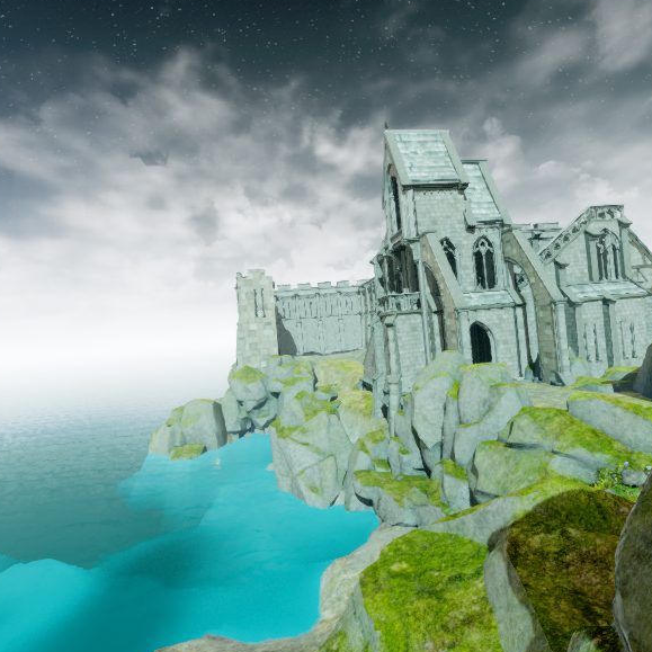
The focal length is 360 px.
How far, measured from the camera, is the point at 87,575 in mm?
22426

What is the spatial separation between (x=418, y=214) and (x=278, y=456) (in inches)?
890

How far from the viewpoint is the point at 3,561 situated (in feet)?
92.8

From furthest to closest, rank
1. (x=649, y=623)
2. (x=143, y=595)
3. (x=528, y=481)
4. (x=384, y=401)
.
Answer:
(x=384, y=401) → (x=143, y=595) → (x=528, y=481) → (x=649, y=623)

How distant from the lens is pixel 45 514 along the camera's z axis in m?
50.4

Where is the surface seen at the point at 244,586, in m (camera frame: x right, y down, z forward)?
(-4.69, 15.10, 20.93)

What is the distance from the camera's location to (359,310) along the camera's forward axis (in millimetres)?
64484

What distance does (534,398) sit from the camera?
21212mm

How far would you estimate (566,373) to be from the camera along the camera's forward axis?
78.4 feet

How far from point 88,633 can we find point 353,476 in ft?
52.8

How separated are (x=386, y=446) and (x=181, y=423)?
27368mm

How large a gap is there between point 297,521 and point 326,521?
7.19ft

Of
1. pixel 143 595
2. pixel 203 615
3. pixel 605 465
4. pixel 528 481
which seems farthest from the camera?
pixel 143 595

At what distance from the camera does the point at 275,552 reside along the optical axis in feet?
75.5

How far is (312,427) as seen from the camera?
93.7 ft

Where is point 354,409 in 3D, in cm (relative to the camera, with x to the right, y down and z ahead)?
(248, 730, 3150)

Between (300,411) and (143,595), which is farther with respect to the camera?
(300,411)

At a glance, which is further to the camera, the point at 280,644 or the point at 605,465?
the point at 280,644

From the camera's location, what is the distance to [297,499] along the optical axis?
2761cm

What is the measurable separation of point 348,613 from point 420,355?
78.3 ft

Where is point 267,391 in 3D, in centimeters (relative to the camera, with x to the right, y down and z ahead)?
(-744, 835, 4600)

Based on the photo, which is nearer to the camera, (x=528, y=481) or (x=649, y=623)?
(x=649, y=623)

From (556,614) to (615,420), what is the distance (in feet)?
40.8
